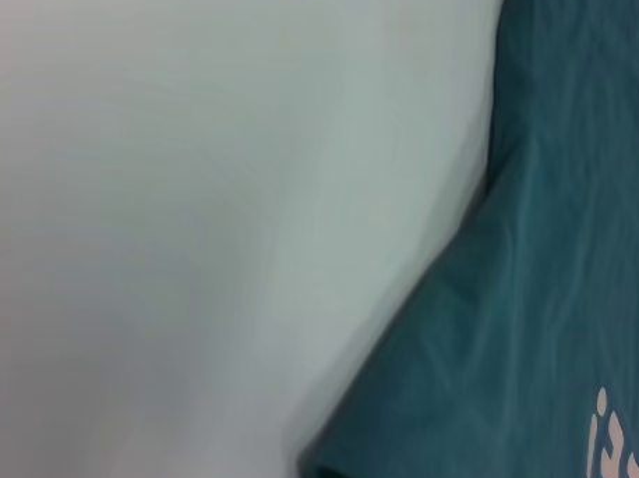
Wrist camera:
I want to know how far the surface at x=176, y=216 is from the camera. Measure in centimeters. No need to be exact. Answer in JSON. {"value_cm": 17}
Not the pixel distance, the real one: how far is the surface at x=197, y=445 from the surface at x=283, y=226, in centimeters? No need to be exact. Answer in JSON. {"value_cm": 6}
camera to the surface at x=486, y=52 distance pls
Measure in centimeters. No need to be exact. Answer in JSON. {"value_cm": 33}
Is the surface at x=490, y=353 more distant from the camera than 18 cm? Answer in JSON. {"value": true}
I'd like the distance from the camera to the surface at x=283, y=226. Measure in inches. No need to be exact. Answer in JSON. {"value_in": 8}
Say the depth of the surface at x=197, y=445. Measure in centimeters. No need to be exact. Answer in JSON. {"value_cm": 17}
